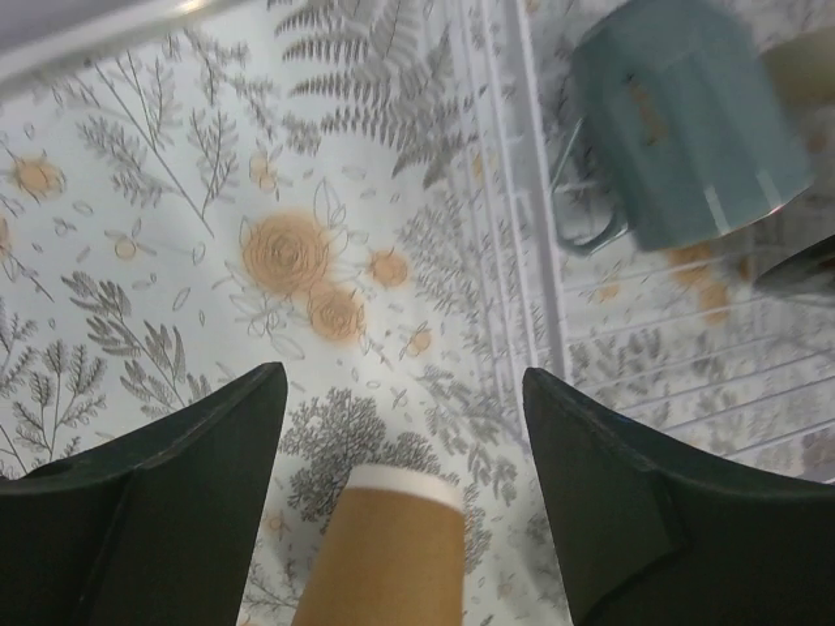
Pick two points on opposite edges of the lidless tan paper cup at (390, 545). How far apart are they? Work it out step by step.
Real span ≈ 6.8 cm
Endpoints: (322, 545), (463, 545)
Apparent span = 463 - 322 = 141 px
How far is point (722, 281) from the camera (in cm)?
35.5
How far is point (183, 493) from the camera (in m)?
0.085
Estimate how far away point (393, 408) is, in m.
0.295
